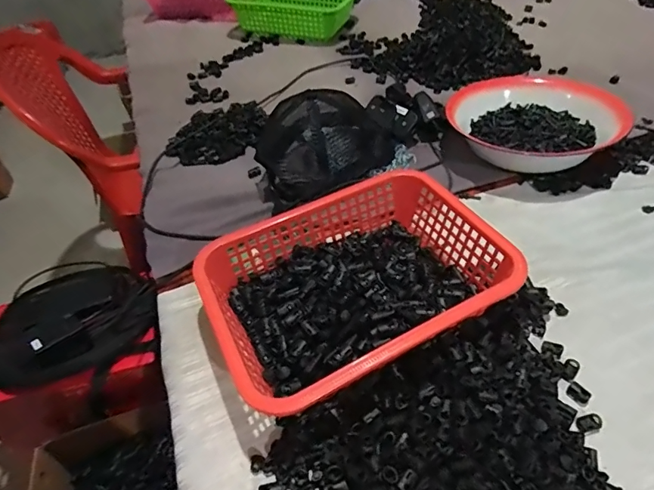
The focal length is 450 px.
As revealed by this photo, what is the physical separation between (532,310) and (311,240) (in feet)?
0.859

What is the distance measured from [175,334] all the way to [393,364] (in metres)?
0.242

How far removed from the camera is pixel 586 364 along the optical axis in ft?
1.489

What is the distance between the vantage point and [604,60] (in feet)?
3.059

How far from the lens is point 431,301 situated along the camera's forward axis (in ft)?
1.547

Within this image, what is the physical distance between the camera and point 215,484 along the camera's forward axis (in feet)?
1.295

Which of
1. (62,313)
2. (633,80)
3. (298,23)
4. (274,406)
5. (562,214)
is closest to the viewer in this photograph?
(274,406)

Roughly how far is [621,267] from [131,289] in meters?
0.754

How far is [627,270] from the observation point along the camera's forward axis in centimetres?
53.8

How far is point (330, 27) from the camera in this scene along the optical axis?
1.034m

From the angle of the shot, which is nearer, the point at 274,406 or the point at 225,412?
the point at 274,406

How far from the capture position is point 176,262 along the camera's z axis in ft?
1.921

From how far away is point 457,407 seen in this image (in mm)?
387

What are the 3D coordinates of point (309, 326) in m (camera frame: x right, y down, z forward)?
(-0.018, 0.084, 0.462)

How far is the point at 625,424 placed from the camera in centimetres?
41.1

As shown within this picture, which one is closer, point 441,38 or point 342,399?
point 342,399

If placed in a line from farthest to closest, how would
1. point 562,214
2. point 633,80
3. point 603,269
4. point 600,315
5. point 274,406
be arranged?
1. point 633,80
2. point 562,214
3. point 603,269
4. point 600,315
5. point 274,406

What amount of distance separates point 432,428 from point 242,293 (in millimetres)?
239

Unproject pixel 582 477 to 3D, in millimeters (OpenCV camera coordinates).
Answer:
(211, 192, 370)

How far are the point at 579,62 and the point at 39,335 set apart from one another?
1.129 meters

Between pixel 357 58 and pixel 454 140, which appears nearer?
pixel 454 140

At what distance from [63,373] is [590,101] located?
0.888 m

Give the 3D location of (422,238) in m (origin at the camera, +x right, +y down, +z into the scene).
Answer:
(0.121, -0.009, 0.565)
